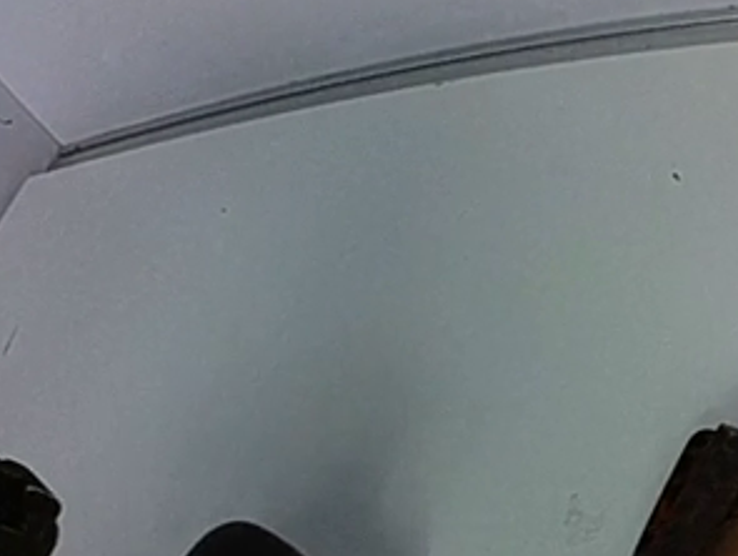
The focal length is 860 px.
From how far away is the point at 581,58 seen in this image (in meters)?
0.485

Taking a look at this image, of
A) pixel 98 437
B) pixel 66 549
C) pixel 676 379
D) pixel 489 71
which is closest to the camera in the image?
pixel 676 379

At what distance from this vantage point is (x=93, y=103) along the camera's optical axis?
2.604 ft

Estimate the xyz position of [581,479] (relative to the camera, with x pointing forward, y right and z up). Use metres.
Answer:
(0.309, 0.079, -0.075)

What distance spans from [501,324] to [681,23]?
0.755 feet

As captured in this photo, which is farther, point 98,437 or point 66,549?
point 98,437

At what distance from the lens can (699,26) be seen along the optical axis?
0.458 meters

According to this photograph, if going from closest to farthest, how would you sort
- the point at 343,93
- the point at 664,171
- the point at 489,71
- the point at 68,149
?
the point at 664,171 → the point at 489,71 → the point at 343,93 → the point at 68,149

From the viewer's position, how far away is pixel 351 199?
49.5 cm

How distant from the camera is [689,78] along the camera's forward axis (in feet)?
1.365

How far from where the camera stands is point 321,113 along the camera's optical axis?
0.576 metres

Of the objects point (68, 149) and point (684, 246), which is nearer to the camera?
point (684, 246)

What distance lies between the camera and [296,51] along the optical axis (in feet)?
2.116

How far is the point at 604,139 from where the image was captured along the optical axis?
1.375ft

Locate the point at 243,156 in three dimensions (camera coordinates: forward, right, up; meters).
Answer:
(0.595, -0.088, 0.084)

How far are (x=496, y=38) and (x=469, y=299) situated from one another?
241 mm

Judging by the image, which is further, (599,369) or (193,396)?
(193,396)

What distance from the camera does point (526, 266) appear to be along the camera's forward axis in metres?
0.392

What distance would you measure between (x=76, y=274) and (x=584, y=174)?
392 millimetres

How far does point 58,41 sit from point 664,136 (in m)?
0.560

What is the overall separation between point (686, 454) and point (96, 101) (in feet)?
2.209

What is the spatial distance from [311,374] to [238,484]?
0.211ft

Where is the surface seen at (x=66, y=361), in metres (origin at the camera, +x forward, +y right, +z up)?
(0.558, -0.205, -0.052)
